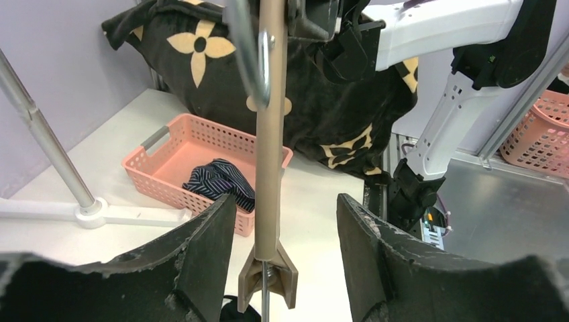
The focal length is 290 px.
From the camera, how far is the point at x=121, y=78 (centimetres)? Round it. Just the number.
79
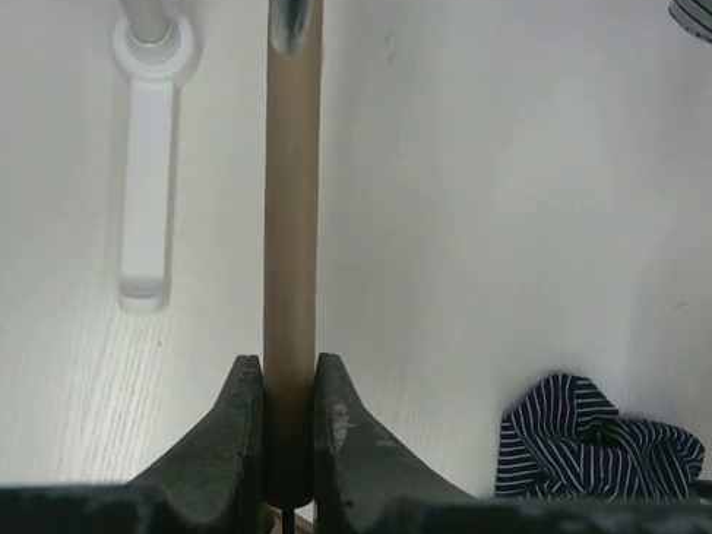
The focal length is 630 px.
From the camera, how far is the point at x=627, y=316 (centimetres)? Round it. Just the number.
51
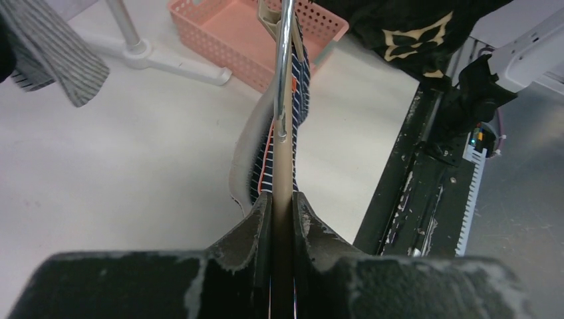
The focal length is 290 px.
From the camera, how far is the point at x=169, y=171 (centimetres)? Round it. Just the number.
47
